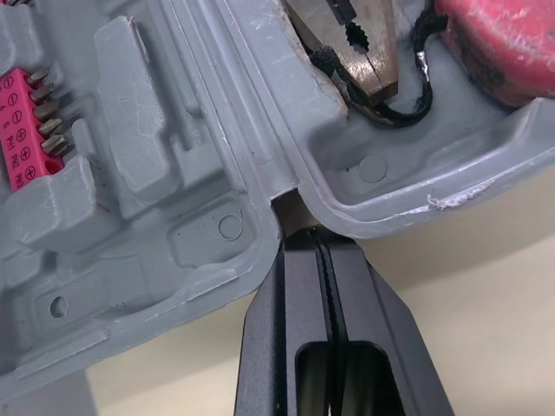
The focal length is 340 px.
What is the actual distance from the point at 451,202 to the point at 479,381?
0.05 m

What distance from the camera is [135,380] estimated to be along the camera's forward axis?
0.11 meters

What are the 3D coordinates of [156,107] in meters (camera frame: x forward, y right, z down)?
(0.111, -0.040, -0.033)

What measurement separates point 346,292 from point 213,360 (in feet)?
0.20

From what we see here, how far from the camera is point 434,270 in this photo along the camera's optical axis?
0.09 meters

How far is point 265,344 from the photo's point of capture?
61 millimetres

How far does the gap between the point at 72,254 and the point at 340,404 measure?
0.342ft

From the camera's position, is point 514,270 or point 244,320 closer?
point 244,320

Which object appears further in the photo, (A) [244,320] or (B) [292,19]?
(B) [292,19]

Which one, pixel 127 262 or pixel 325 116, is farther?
pixel 127 262

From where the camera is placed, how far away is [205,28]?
10.8cm

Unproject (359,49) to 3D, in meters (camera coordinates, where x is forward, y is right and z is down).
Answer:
(0.094, 0.022, -0.044)

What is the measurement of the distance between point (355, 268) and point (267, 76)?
0.203ft

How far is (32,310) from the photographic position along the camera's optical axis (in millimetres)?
120

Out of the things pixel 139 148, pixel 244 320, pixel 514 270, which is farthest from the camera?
pixel 139 148

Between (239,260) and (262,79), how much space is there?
0.176 ft

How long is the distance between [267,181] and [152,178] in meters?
0.04

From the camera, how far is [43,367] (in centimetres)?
10.2

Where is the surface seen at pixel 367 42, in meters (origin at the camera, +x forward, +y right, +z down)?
(0.093, 0.024, -0.046)

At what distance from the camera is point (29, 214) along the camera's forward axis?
4.56 inches

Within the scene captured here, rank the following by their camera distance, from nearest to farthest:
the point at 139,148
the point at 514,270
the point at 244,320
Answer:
1. the point at 244,320
2. the point at 514,270
3. the point at 139,148

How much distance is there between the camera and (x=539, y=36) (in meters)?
0.08

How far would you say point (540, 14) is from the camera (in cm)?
7.7
